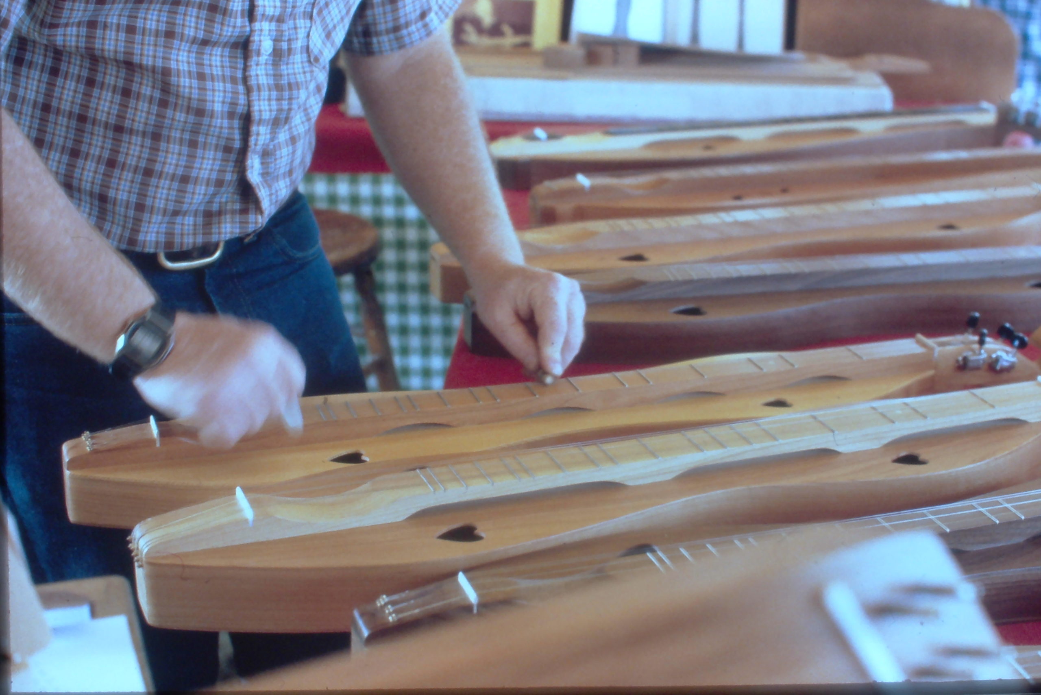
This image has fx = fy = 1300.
To pick up the wristwatch at pixel <144, 342>, how wide is it across? A rough figure will do. Write numbers in words. -> Three centimetres.
How long is the belt buckle at pixel <190, 262>? A rough figure will do. Write numbers in words. -> Five centimetres.
For this image, determine the depth of the belt buckle at pixel <190, 262>. A rough figure will do. Write numbers in words. -> One hundred ten centimetres.
Which is closest to the camera between the light wood dulcimer at pixel <741, 142> and the wristwatch at pixel <144, 342>? -> The wristwatch.
